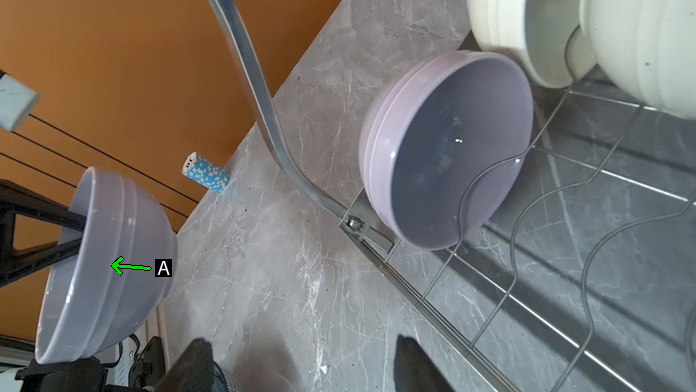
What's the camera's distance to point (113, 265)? 7.8in
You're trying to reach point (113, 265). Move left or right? Left
